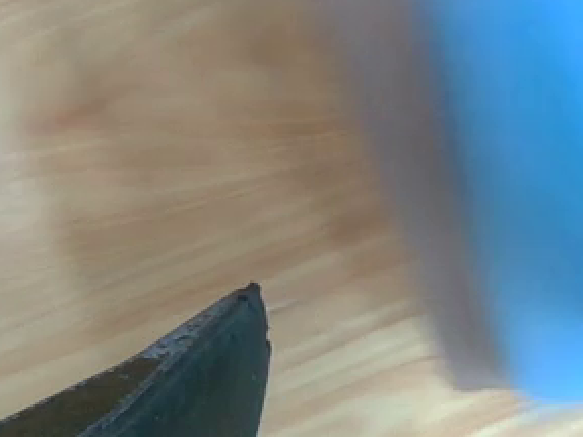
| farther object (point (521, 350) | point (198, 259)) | Point (198, 259). |
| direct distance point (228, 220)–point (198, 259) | 0.010 metres. |
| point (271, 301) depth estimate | 0.197 metres. |
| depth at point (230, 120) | 0.187 metres. |
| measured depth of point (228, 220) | 0.192 metres. |
